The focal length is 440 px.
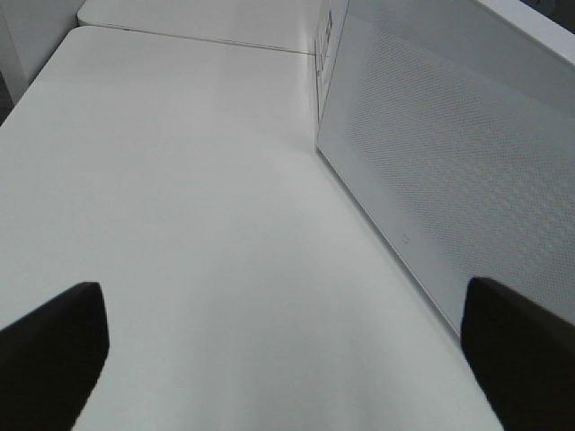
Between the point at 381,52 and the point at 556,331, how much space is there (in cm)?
34.1

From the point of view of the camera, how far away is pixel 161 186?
0.465 m

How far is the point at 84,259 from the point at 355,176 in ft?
0.901

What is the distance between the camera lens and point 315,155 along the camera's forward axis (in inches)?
20.84

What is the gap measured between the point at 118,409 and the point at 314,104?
0.426 m

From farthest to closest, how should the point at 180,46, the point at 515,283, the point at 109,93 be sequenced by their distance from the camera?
the point at 180,46 > the point at 109,93 > the point at 515,283

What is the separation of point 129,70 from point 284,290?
38.9cm

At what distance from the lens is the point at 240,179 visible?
48.6cm

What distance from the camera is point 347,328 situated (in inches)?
14.87

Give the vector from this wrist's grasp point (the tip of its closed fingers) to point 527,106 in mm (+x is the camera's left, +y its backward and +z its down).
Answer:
(-151, -158, -88)

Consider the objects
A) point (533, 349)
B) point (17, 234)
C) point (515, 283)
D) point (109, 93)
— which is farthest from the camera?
point (109, 93)

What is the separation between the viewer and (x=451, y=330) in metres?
0.390

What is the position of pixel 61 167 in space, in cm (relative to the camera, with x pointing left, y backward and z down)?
(23.4, -46.6, -3.0)

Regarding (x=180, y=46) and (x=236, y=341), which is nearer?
(x=236, y=341)

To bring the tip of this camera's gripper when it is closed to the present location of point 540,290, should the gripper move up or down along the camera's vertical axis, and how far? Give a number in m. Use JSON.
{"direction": "down", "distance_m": 0.031}

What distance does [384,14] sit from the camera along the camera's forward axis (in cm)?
37.9

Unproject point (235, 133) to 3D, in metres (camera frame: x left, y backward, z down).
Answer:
(0.061, -0.539, -0.076)

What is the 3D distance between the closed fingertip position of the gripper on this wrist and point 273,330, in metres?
0.259

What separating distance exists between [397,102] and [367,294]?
6.83 inches

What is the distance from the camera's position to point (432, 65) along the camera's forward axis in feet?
1.122

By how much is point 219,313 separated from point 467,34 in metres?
0.284

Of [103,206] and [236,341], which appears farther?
[103,206]

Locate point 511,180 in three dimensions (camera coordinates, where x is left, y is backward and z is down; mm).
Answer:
(-152, -301, -11)

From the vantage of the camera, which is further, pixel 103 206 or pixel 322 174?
pixel 322 174

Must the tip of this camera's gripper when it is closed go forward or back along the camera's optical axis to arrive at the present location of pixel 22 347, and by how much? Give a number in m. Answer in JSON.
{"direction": "back", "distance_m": 0.036}

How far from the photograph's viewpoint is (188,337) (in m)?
0.355

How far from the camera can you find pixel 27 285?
1.207ft
